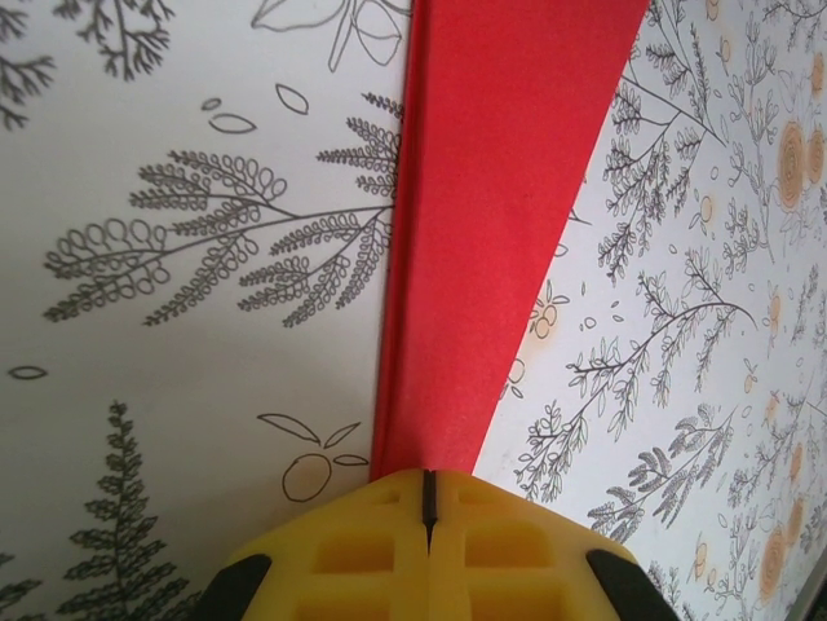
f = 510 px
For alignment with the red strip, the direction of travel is right.
